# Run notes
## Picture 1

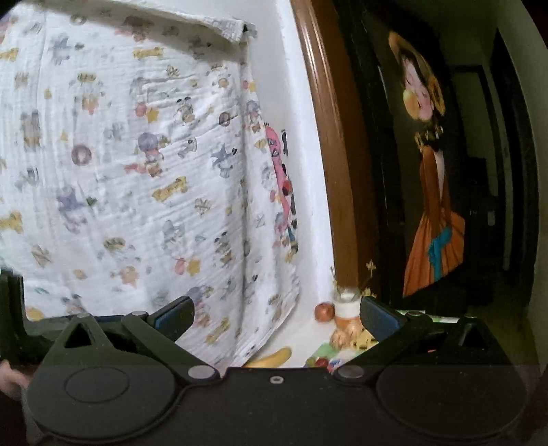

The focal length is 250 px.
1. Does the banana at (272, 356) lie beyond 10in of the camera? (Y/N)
Y.
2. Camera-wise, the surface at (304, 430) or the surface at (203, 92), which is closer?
surface at (304, 430)
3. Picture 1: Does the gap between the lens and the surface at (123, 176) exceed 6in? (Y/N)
Y.
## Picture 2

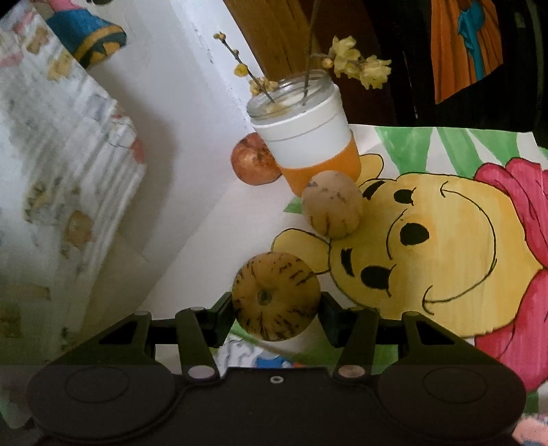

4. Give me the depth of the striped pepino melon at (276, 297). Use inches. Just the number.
4.6
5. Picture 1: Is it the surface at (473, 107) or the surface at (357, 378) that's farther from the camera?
surface at (473, 107)
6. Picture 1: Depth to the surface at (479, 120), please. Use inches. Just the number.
62.1
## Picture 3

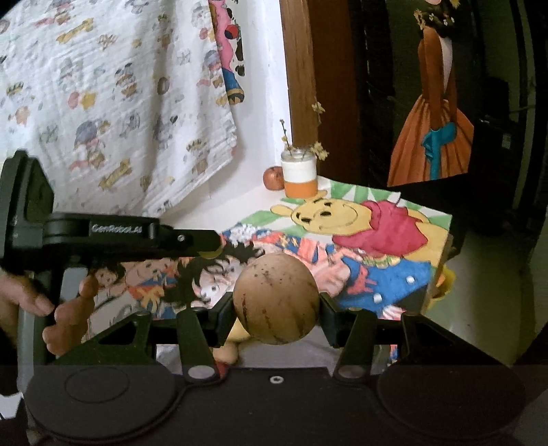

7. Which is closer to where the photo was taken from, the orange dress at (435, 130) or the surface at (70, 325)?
surface at (70, 325)
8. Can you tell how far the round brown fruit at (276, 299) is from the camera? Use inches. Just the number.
4.5
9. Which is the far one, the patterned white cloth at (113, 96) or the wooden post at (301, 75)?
wooden post
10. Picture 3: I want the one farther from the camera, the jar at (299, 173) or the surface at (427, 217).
jar at (299, 173)
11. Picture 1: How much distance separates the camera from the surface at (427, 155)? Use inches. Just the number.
37.4
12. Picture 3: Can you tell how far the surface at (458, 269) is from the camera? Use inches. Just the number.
46.0
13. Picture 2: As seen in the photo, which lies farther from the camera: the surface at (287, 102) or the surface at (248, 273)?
surface at (287, 102)
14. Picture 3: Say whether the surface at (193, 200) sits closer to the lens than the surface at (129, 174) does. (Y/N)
N.
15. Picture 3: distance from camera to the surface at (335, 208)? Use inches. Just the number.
20.9
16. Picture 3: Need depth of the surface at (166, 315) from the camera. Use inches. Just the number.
12.3
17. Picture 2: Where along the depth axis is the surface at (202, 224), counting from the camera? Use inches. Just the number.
11.8
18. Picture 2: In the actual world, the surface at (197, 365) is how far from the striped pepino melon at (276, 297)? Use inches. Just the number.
2.5
